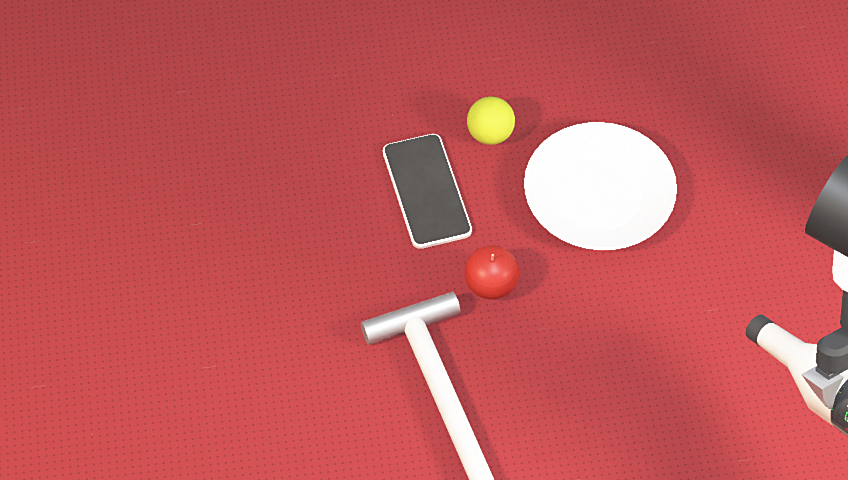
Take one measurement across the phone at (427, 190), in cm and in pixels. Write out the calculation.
True size ≈ 7.1 cm
Opposite edges: (398, 200), (455, 181)
Size in the image = sqrt((455 - 398)^2 + (200 - 181)^2) = 60 px
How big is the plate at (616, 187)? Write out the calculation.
True size ≈ 17.5 cm
Opposite edges: (525, 177), (675, 194)
Size in the image = sqrt((675 - 525)^2 + (194 - 177)^2) = 151 px
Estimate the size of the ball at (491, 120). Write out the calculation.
True size ≈ 5.5 cm
Opposite edges: (491, 97), (491, 144)
Size in the image = 144 - 97 = 47 px
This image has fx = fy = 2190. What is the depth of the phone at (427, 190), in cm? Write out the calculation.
Distance = focal length * true size / size in the image = 2190 * 7.1 / 60 = 259.1 cm
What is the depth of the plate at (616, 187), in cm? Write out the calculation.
Distance = focal length * true size / size in the image = 2190 * 17.5 / 151 = 253.8 cm
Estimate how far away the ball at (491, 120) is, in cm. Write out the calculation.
Distance = focal length * true size / size in the image = 2190 * 5.5 / 47 = 256.3 cm
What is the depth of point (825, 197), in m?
2.085
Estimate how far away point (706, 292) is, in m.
2.496
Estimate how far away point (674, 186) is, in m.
2.543
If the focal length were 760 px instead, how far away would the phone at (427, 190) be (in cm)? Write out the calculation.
Distance = focal length * true size / size in the image = 760 * 7.1 / 60 = 89.9 cm
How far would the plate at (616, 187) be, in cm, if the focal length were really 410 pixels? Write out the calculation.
Distance = focal length * true size / size in the image = 410 * 17.5 / 151 = 47.5 cm
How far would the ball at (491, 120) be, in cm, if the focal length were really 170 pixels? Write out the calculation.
Distance = focal length * true size / size in the image = 170 * 5.5 / 47 = 19.9 cm
